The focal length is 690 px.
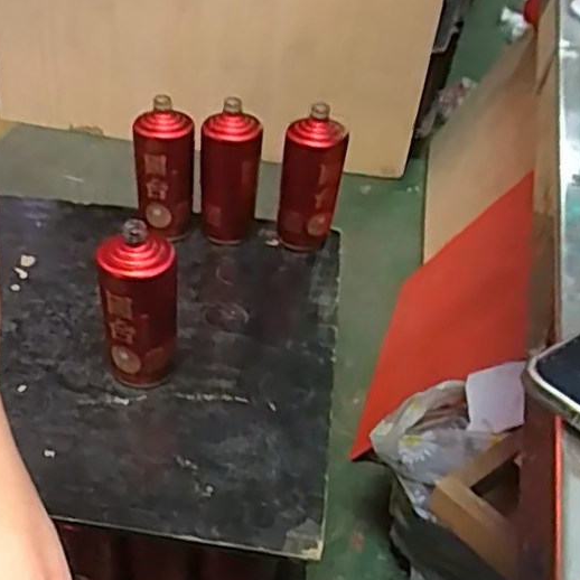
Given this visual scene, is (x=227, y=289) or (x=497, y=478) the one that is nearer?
(x=497, y=478)

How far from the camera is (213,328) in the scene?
2.895 ft

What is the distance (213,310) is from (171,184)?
0.193 m

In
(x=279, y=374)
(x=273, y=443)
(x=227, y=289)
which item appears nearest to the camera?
(x=273, y=443)

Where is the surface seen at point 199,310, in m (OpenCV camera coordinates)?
(-0.120, 0.030, 0.902)

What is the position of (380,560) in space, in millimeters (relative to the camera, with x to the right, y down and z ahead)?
(133, 400, 987)

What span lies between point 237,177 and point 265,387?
1.036 feet

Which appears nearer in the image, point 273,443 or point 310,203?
point 273,443

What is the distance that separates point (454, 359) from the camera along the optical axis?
1226mm

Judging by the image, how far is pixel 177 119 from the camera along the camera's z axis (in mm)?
950

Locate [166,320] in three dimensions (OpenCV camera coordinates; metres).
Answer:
(-0.138, 0.036, 0.756)

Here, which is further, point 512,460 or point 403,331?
point 403,331

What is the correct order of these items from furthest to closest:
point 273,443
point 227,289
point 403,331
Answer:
point 403,331 > point 227,289 > point 273,443

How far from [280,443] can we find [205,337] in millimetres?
193

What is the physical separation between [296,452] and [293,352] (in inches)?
6.44

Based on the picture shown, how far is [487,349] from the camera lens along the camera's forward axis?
3.896ft

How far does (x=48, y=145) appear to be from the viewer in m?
1.895

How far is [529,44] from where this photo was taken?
1.626 meters

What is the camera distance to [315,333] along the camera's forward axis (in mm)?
895

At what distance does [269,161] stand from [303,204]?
0.815 metres

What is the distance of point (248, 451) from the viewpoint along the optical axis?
72.4 centimetres

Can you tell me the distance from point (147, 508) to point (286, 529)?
14.0cm

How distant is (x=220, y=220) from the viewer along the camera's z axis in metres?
1.007
